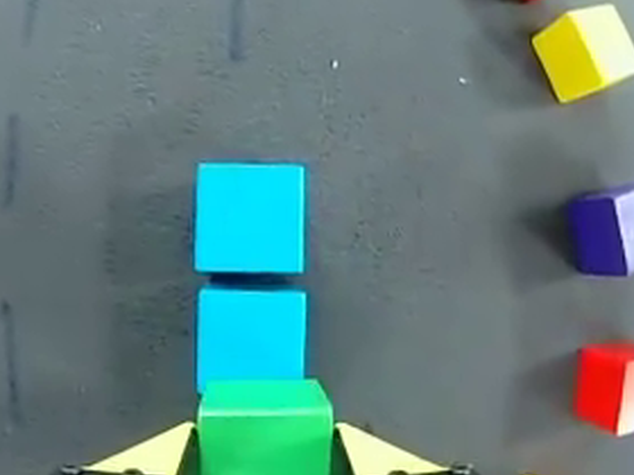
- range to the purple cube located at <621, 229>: 13.4cm
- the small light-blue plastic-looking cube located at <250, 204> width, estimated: 2.9cm
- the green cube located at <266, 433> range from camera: 9.8cm
